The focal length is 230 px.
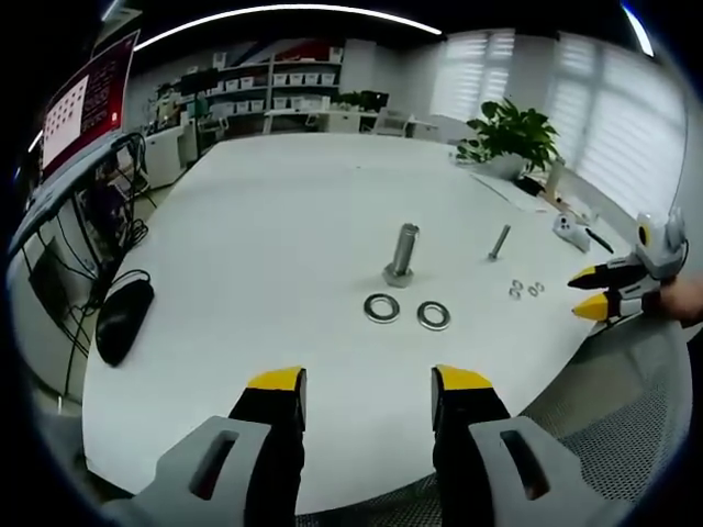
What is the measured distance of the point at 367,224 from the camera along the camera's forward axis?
34.7 cm

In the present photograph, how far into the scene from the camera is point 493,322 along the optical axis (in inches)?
9.02

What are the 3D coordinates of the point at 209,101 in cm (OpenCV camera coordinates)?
(-320.5, -342.7, 304.2)

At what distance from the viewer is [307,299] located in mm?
227

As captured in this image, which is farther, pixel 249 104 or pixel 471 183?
pixel 249 104

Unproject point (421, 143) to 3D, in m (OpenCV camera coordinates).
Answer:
(0.291, -0.639, 1.049)

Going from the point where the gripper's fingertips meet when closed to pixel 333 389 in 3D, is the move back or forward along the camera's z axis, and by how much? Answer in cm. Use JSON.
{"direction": "forward", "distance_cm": 3.8}

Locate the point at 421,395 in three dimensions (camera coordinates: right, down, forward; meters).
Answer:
(0.046, 0.104, 0.164)

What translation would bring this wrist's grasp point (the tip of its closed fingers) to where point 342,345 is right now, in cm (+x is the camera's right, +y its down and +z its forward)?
(-1.7, 1.7, 6.9)

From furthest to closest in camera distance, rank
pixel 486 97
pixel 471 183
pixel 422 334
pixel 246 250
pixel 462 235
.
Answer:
pixel 486 97
pixel 471 183
pixel 462 235
pixel 246 250
pixel 422 334

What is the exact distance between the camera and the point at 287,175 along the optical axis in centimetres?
48.0

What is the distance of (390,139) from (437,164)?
0.368m

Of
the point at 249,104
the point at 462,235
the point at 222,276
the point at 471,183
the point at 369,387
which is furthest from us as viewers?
the point at 249,104

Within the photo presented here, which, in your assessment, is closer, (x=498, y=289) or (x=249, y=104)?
(x=498, y=289)

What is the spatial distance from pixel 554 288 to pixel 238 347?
444 mm

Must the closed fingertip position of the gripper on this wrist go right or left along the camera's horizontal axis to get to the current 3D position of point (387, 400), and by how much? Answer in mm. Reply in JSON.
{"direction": "right", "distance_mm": 20}

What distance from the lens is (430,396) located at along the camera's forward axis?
0.535 ft

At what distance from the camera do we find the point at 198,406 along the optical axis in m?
0.124

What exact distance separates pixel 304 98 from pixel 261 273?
4.981 metres

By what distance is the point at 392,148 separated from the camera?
0.813 metres

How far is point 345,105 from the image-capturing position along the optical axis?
107.35 inches

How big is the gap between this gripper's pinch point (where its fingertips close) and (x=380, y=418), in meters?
0.068

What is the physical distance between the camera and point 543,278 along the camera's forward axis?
1.010ft

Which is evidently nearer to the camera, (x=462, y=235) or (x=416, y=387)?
(x=416, y=387)

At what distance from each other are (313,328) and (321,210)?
0.728 ft

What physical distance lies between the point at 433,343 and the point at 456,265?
0.442ft

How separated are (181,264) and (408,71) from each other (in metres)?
5.337
